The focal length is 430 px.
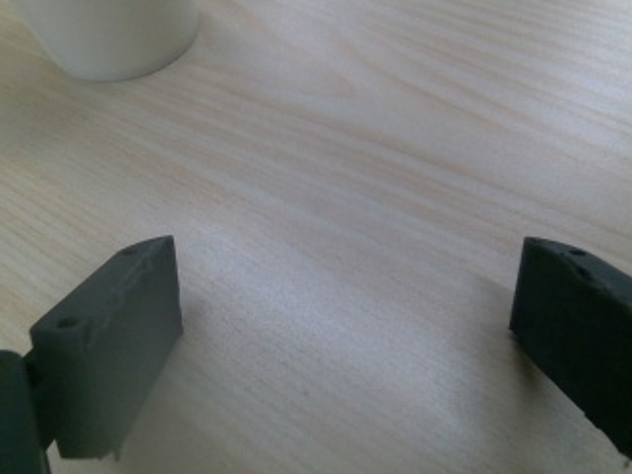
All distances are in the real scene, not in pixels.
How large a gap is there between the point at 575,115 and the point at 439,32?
5.6cm

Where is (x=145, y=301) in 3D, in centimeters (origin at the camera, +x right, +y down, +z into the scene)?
(-3.0, 1.1, 7.5)

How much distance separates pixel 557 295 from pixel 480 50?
0.362 feet

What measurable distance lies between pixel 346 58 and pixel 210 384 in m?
0.115

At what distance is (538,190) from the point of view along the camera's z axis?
12.5cm

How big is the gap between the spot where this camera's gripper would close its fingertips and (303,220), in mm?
16

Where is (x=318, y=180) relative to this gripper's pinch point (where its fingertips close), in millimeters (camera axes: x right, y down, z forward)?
(-6, -23, 13)

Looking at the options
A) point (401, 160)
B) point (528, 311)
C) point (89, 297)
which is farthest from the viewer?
point (401, 160)

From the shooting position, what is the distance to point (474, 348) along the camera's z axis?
0.103m

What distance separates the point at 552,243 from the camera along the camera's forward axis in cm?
8.4

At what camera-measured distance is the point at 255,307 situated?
106 millimetres

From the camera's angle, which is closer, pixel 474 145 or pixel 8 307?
pixel 8 307

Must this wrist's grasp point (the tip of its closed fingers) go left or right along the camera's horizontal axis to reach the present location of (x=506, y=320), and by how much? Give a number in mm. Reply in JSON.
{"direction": "right", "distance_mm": 40}

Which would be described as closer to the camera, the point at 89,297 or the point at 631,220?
the point at 89,297

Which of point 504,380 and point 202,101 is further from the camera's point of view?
point 202,101

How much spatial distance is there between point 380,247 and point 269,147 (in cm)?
4.6

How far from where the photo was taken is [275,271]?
0.111 meters

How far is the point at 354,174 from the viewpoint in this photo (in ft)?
0.414

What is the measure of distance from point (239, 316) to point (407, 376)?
4.2cm

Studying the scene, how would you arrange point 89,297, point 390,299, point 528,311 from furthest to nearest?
point 390,299 → point 528,311 → point 89,297

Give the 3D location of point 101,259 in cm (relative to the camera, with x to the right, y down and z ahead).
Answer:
(-5.6, 0.6, 11.1)

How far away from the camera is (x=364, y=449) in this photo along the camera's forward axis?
92 millimetres

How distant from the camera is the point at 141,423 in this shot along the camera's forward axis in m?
0.093

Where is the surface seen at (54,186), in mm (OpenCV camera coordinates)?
(-75, -15, 122)

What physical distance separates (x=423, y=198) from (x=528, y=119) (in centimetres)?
4.9

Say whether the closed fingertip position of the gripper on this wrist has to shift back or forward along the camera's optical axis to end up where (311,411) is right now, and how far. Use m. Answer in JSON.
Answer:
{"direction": "back", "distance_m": 0.018}

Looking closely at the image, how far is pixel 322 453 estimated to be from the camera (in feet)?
0.299
